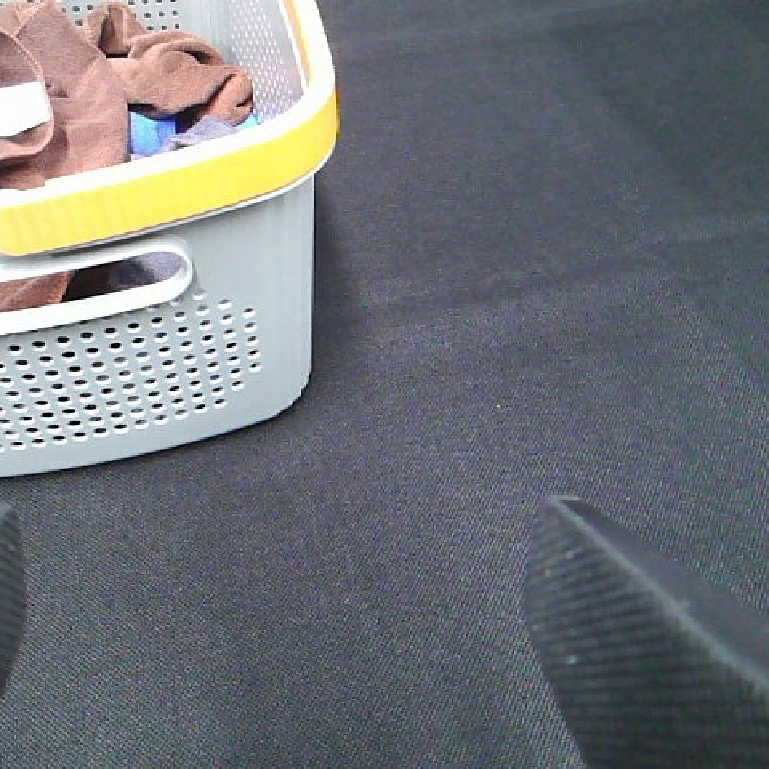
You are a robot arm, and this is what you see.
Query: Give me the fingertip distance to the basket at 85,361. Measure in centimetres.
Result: 25.1 cm
